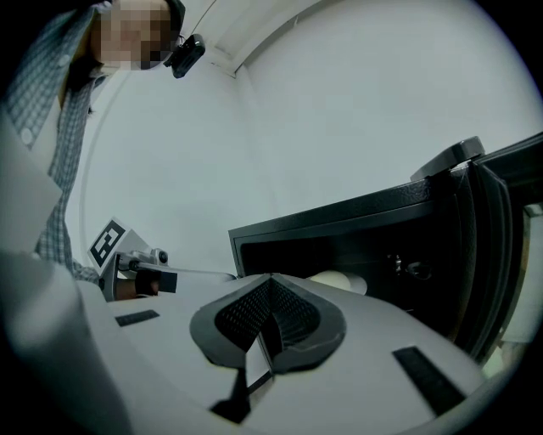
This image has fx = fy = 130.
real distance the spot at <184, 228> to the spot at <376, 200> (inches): 24
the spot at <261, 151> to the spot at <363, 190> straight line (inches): 25
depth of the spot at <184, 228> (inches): 19
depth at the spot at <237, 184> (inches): 29
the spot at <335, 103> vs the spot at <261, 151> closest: spot at <335, 103>
